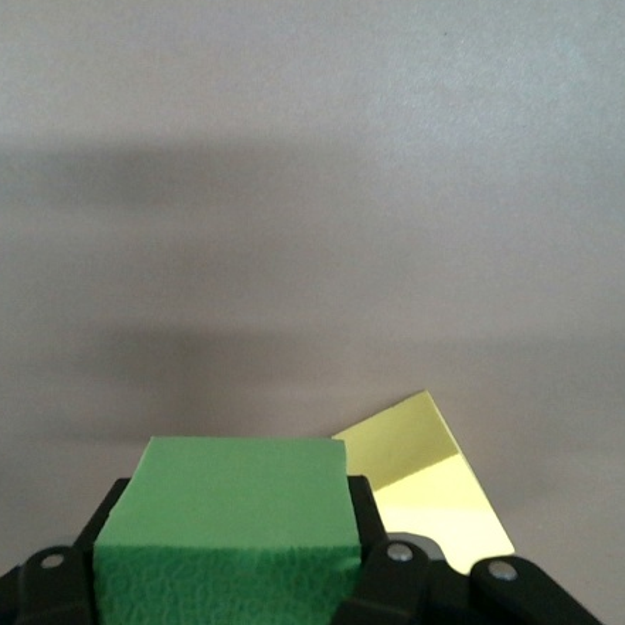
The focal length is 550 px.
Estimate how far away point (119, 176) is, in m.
0.271
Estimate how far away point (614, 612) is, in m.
0.330
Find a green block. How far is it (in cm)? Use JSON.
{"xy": [228, 537], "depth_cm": 11.8}
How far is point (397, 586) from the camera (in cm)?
10.1
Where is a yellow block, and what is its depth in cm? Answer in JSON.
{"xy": [427, 491], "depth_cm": 24.2}
